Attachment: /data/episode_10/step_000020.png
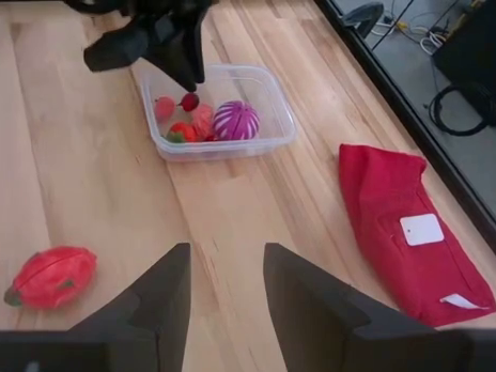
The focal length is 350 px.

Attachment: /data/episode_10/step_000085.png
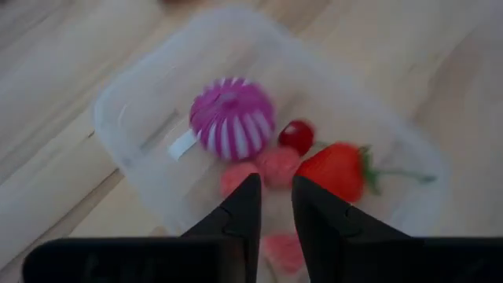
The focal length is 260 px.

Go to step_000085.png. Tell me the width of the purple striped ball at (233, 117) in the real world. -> 0.052 m
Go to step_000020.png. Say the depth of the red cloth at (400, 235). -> 0.418 m
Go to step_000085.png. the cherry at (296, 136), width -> 0.022 m
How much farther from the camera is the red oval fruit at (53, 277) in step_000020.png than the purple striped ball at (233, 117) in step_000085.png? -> 0.130 m
